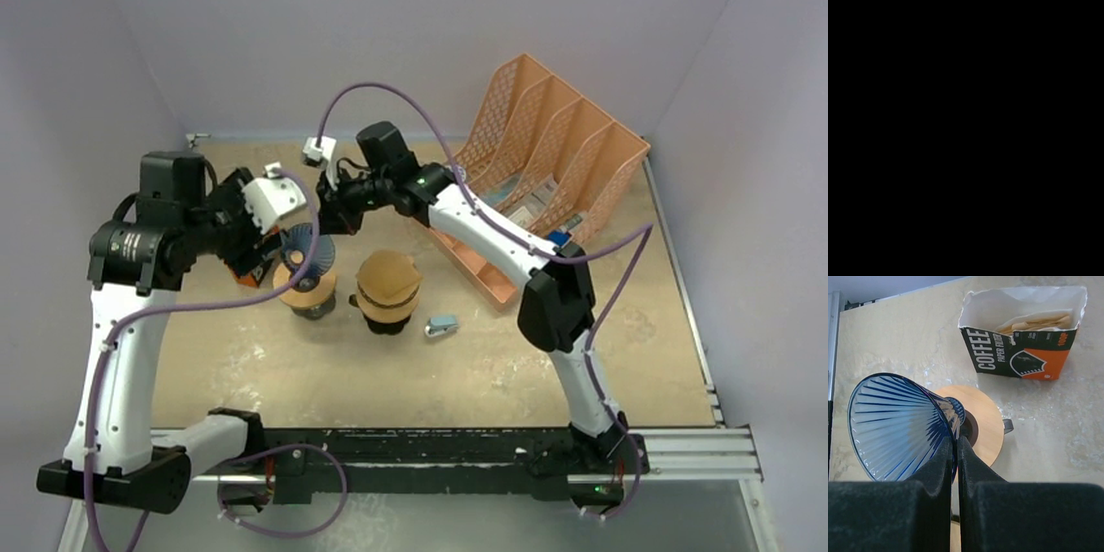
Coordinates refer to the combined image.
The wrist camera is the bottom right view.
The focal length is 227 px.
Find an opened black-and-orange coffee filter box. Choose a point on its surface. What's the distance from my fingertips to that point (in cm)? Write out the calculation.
Where the fingertips would meet: at (955, 441), depth ≈ 15.0 cm
Opened black-and-orange coffee filter box: at (1022, 356), depth ≈ 30.7 cm
Forward = object depth - fingertip depth = 30.7 - 15.0 = 15.7 cm
Right of the fingertips ≈ 9.0 cm
Down from the fingertips ≈ -9.8 cm
Total distance = sqrt(forward^2 + right^2 + down^2) = sqrt(15.7^2 + 9.0^2 + (-9.8)^2) = 20.6 cm
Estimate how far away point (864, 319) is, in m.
0.484
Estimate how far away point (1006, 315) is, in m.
0.300
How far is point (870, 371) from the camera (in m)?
0.446
